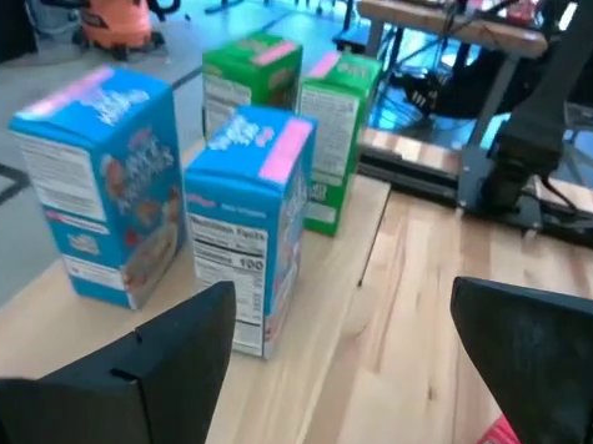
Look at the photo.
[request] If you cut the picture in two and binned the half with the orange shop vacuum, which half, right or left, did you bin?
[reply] Left
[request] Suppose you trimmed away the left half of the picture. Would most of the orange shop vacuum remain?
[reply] No
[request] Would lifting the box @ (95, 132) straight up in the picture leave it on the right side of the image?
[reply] No
